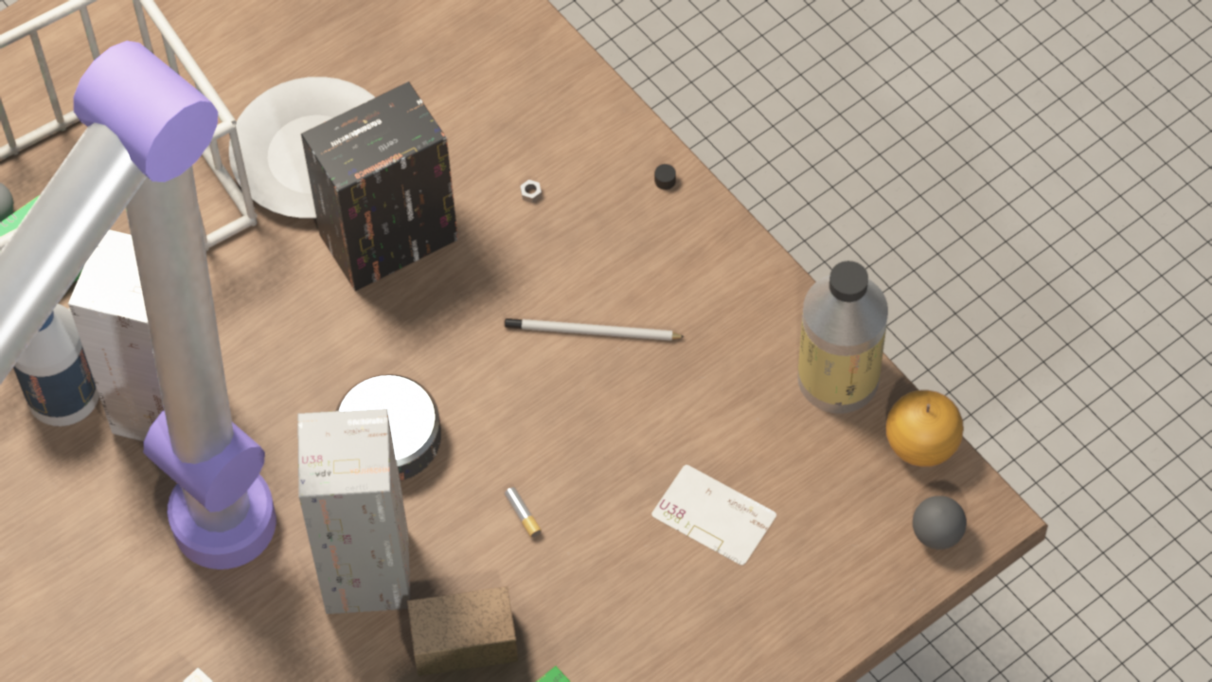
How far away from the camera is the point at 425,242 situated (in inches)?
99.23

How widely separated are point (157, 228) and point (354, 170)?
15.85 inches

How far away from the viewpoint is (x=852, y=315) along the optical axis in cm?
235.1

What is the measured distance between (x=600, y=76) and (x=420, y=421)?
38.6cm

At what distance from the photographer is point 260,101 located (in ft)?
8.533

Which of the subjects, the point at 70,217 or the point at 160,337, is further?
the point at 160,337

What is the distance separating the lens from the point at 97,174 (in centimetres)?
192.0

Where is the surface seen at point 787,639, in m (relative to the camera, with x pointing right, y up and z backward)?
(0.142, -0.233, -2.363)

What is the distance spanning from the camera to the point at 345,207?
7.913 ft

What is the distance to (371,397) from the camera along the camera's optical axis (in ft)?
7.988

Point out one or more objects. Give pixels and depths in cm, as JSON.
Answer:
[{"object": "battery", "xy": [523, 512], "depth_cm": 240.9}, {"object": "nut", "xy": [530, 196], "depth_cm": 255.8}]

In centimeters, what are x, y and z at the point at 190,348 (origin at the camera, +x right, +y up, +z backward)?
(-29.4, -0.5, -214.0)

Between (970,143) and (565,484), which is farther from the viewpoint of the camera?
(970,143)

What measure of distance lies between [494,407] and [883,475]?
32.1 cm

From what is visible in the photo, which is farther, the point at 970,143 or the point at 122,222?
the point at 970,143

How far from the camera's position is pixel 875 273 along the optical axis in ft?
10.887

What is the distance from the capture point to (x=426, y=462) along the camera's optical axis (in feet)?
7.976

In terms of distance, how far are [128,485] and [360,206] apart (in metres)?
0.294
